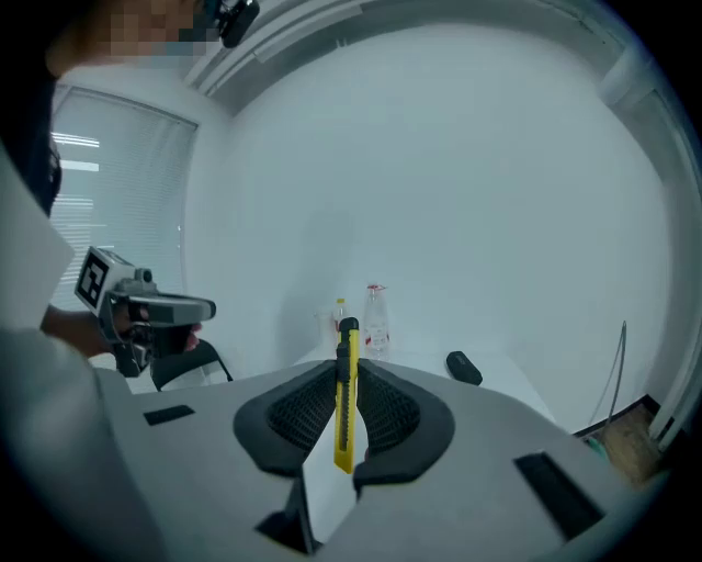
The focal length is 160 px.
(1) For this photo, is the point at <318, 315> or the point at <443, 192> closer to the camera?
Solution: the point at <443, 192>
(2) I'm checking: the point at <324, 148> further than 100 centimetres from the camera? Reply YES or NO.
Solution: NO
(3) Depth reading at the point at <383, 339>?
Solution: ~57.3 centimetres
